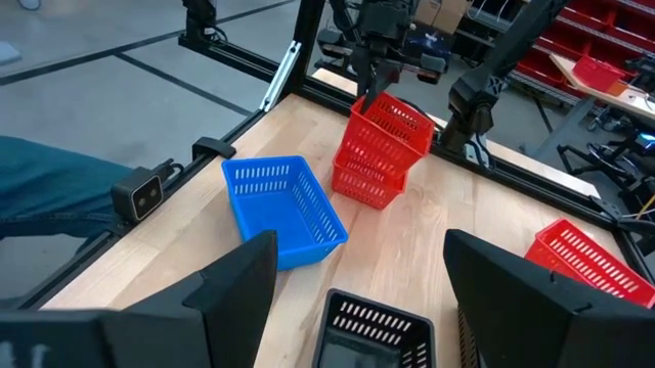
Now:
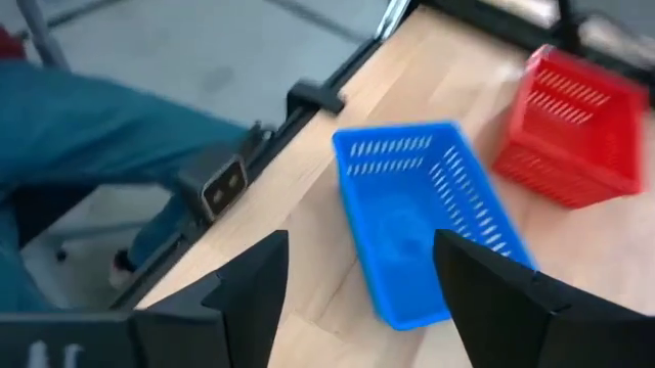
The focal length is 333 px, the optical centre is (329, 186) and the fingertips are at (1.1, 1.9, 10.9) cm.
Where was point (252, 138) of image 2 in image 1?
[166, 168]
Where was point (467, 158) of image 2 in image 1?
[311, 178]
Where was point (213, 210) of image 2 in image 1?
[138, 212]
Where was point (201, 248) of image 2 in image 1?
[127, 241]
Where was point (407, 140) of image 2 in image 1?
[273, 168]
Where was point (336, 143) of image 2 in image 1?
[224, 169]
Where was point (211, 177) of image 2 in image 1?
[139, 186]
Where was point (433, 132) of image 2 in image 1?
[289, 162]
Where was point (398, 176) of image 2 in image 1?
[271, 194]
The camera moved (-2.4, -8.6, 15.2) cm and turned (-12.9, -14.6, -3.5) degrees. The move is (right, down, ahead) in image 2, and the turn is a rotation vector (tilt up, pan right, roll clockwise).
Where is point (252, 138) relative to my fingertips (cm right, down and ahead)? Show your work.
Match in image 1: (166, 168)
Lens distortion: small
Corrected for the turn = (166, 168) rotated by (12.9, 14.6, 3.5) degrees = (261, 88)
Shift in y = 88 - 138 = -50 px
Pixels from centre = 88 - 186 = -98 px
Depth = (focal length * move down - pixels from centre * move ahead) / shift = (333 * (-8.6) - (-98) * 15.2) / (-50) = (-2863.8 - (-1489.6)) / (-50) = -1374.2 / (-50) = 27.5 cm
Right of the camera = (x - centre x) * depth / focal length = (252 - 329) * 27.5 / 333 = -6.4 cm
Down from the camera = (y - centre y) * depth / focal length = (138 - 186) * 27.5 / 333 = -4.0 cm
Offset = (right, down, depth) - fingertips = (-6.4, -4.0, 27.5) - (1.1, 1.9, 10.9) = (-7.5, -5.9, 16.6) cm
Is that point where the fingertips would close? no
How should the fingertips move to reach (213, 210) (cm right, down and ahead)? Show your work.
Match in image 1: (138, 212)
Lens distortion: small
Corrected for the turn = (138, 212) rotated by (12.9, 14.6, 3.5) degrees = (238, 129)
Shift in y = 129 - 210 = -81 px
Pixels from centre = 129 - 186 = -57 px
Depth = (focal length * move down - pixels from centre * move ahead) / shift = (333 * (-8.6) - (-57) * 15.2) / (-81) = (-2863.8 - (-866.4)) / (-81) = -1997.4 / (-81) = 24.7 cm
Right of the camera = (x - centre x) * depth / focal length = (213 - 329) * 24.7 / 333 = -8.6 cm
Down from the camera = (y - centre y) * depth / focal length = (210 - 186) * 24.7 / 333 = 1.8 cm
Offset = (right, down, depth) - fingertips = (-8.6, 1.8, 24.7) - (1.1, 1.9, 10.9) = (-9.7, -0.1, 13.8) cm
Is that point where the fingertips would close? no
